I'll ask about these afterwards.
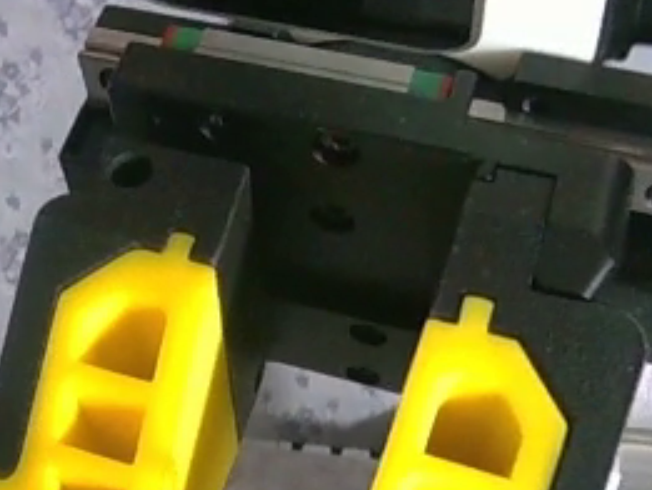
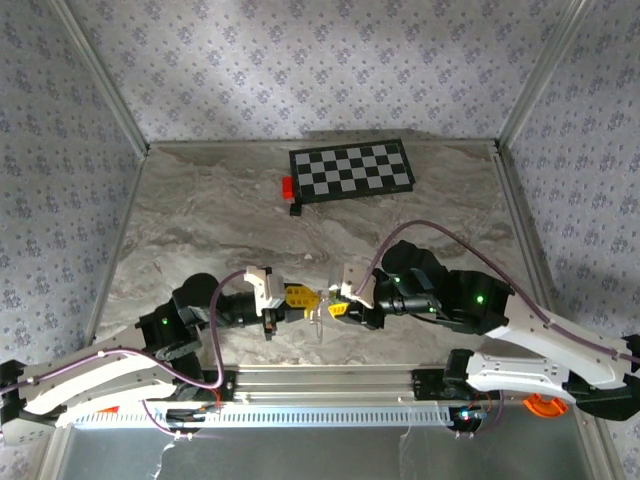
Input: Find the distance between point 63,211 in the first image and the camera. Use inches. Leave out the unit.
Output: 5.2
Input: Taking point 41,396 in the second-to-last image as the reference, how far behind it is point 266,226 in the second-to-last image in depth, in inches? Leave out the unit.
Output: 1.2
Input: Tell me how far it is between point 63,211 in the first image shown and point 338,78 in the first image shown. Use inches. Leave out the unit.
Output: 1.7
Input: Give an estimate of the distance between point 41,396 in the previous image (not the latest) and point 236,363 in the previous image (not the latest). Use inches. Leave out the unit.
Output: 1.4
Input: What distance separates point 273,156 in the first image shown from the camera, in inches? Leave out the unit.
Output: 5.5
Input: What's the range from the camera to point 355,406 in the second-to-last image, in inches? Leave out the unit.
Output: 30.8
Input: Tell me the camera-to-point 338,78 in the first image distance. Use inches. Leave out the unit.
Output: 5.6
